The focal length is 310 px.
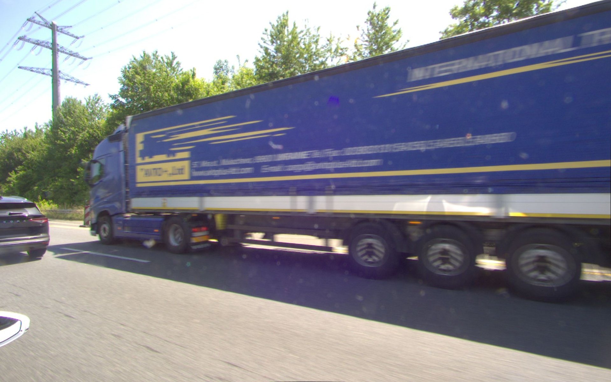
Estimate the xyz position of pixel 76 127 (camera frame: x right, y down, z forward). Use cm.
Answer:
(-3044, -886, 4151)

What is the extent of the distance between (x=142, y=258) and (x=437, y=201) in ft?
22.9

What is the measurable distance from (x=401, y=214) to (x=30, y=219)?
865 centimetres

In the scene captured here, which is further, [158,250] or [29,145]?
[29,145]

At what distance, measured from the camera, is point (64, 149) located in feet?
135

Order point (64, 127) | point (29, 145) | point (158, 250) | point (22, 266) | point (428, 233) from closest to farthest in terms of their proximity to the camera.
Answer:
point (428, 233) < point (22, 266) < point (158, 250) < point (64, 127) < point (29, 145)

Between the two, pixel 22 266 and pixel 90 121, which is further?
pixel 90 121

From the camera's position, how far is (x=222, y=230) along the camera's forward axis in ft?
29.1

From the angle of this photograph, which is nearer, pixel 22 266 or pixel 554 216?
pixel 554 216

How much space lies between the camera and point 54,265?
7.15 meters

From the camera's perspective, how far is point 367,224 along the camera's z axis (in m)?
6.12

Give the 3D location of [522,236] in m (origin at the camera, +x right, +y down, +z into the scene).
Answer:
(3.47, 0.62, 5.01)

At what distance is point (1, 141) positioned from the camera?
59878mm

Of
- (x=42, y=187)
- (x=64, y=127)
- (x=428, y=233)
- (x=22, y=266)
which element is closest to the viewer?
(x=428, y=233)

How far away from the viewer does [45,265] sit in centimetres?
724

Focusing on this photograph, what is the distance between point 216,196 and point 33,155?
55.7m

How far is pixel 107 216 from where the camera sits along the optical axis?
10.8 meters

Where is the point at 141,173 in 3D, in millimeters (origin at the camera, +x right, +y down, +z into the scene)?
(-5040, -674, 9576)

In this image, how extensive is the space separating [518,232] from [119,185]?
35.8 ft

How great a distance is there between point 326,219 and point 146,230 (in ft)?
19.7

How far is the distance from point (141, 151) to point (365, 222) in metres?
7.28

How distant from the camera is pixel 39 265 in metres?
7.32

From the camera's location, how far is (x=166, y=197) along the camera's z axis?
893 centimetres
